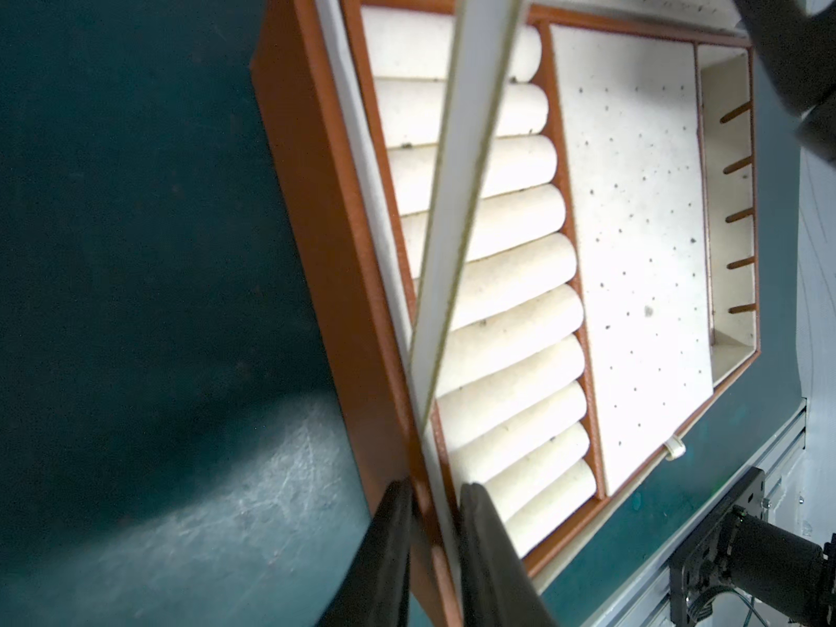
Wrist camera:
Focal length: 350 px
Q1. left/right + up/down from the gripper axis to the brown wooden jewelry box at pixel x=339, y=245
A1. 0.023 m to the left; 0.063 m up

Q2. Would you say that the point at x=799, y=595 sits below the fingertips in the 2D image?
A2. yes

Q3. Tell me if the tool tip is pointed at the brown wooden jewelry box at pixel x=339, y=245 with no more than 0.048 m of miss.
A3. no

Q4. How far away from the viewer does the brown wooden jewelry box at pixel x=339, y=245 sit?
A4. 0.081 m

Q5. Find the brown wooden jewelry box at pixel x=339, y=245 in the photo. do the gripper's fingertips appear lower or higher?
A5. lower

